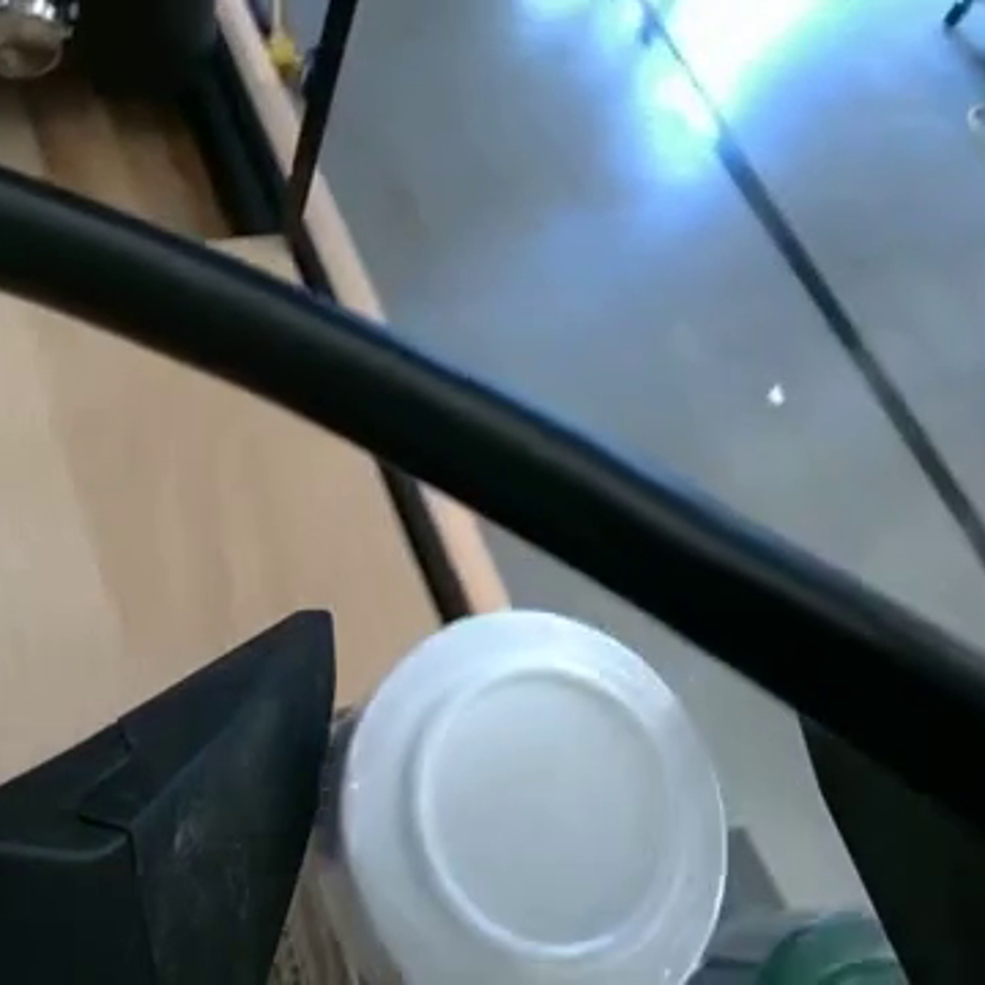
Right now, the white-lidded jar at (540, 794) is 1 inch from the gripper tips.
